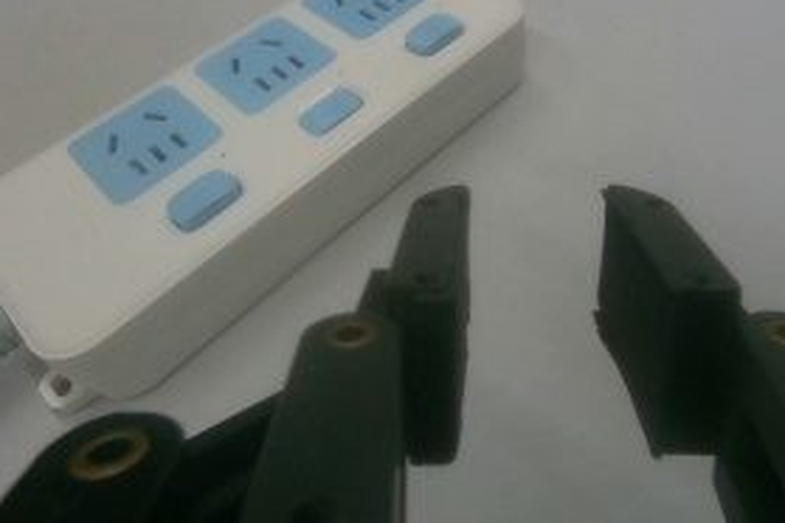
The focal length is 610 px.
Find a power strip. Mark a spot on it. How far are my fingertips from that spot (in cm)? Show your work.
Where the fingertips would meet: at (531, 229), depth ~ 11.2 cm
Power strip: at (153, 220), depth ~ 15.7 cm
Ahead = object depth - fingertip depth = 15.7 - 11.2 = 4.5 cm
Right of the fingertips ~ -9.4 cm
Down from the fingertips ~ 0.0 cm
Total distance = sqrt(ahead**2 + right**2 + down**2) = sqrt(4.5**2 + (-9.4)**2 + 0.0**2) = 10.4 cm
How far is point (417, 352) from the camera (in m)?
0.07
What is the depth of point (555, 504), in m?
0.14
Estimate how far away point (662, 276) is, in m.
0.08
